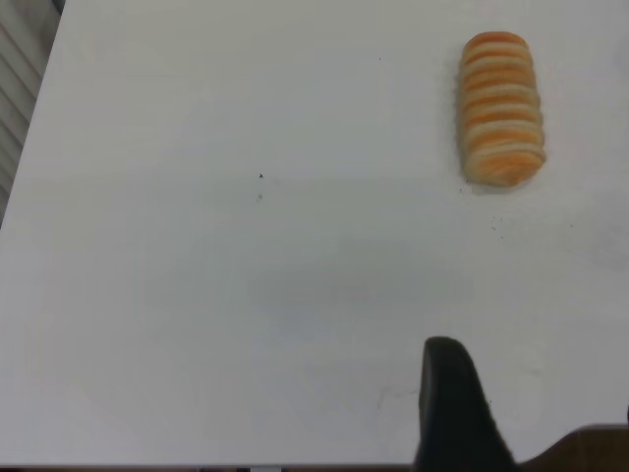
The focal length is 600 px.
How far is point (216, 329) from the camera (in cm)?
45.2
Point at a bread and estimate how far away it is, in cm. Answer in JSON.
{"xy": [501, 117], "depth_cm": 47.4}
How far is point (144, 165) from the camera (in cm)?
52.0
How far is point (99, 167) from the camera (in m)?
0.522
